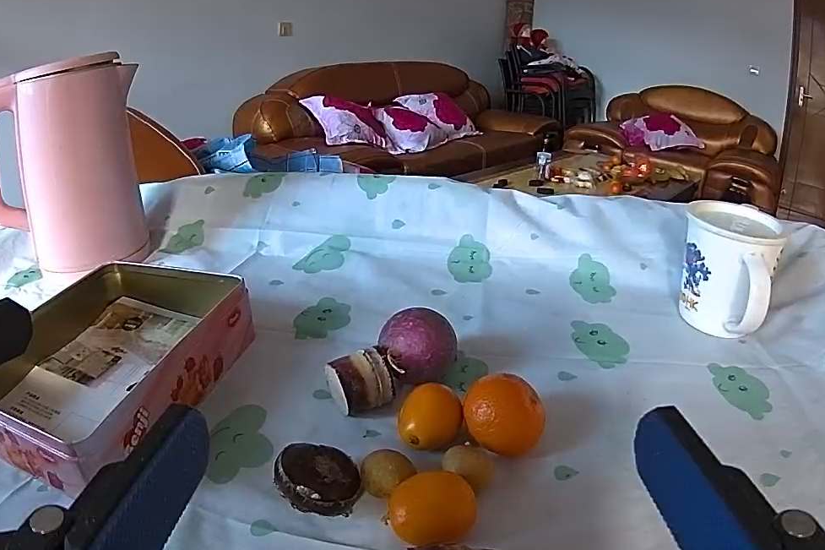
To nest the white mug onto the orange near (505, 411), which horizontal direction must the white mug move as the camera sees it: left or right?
left

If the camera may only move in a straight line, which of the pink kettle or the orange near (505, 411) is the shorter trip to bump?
the orange

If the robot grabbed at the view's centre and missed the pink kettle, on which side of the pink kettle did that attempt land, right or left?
right

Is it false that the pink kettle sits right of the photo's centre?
yes

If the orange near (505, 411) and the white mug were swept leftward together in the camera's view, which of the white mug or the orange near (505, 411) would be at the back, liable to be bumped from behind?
the white mug

